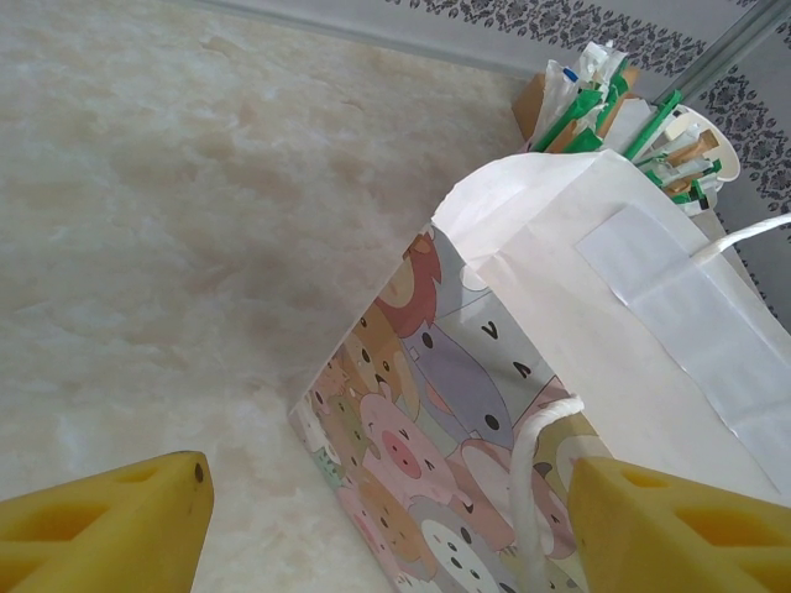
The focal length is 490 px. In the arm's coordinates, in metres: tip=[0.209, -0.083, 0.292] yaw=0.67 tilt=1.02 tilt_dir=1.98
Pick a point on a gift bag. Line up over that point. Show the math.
Gift bag: at (408, 431)
Going straight down, the gripper lands at: (225, 545)
Error right in the picture ≈ 0.052 m
Error up in the picture ≈ 0.040 m
Picture right, in the arm's axes = (cos(yaw), sin(yaw)) = (cos(0.67), sin(0.67)) = (0.784, 0.621)
Picture up, in the arm's axes = (-sin(yaw), cos(yaw)) = (-0.621, 0.784)
Move = error right * picture right + error up * picture up = 0.052 * (0.784, 0.621) + 0.040 * (-0.621, 0.784) = (0.016, 0.064) m
Target = tip + move = (0.209, -0.083) + (0.016, 0.064) = (0.225, -0.019) m
Distance to move = sqrt(0.016^2 + 0.064^2) = 0.066 m
Lined up before the move (within 0.02 m)? 0.066 >= 0.02, so no
